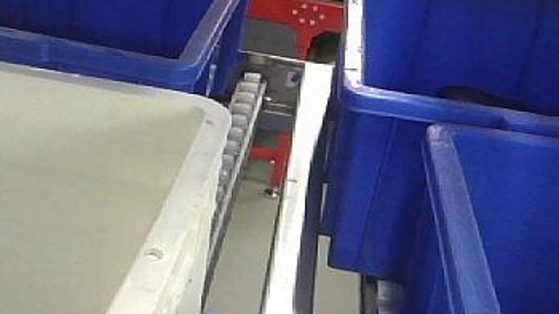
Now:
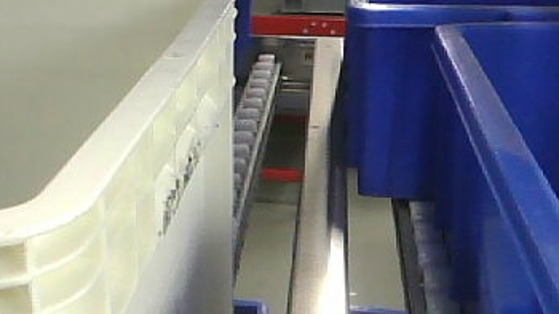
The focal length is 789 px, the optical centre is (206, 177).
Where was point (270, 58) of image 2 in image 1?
[256, 77]
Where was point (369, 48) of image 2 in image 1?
[358, 128]
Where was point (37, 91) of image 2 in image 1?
[4, 182]
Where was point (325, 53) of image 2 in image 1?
[311, 83]
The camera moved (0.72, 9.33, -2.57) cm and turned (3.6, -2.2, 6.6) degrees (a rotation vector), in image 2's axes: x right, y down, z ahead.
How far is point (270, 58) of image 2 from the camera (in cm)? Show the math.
Same point in image 1: (256, 77)
Lens distortion: small
Corrected for the turn = (256, 77) rotated by (-3.6, 2.2, -6.6) degrees = (277, 120)
Parallax in y = 120 - 58 = 62 px
Pixels from centre = 120 - 177 = -57 px
Depth = (focal length * move down - pixels from centre * move ahead) / parallax = (789 * 9.33 - (-57) * (-2.57)) / 62 = (7361.37 - 146.49) / 62 = 7214.88 / 62 = 116.4 cm
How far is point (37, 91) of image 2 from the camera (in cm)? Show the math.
Same point in image 1: (4, 182)
Lens distortion: small
Corrected for the turn = (4, 182) rotated by (-3.6, 2.2, -6.6) degrees = (40, 253)
Parallax in y = 253 - 91 = 162 px
Pixels from centre = 253 - 177 = 76 px
Depth = (focal length * move down - pixels from centre * move ahead) / parallax = (789 * 9.33 - 76 * (-2.57)) / 162 = (7361.37 - (-195.32)) / 162 = 7556.69 / 162 = 46.6 cm
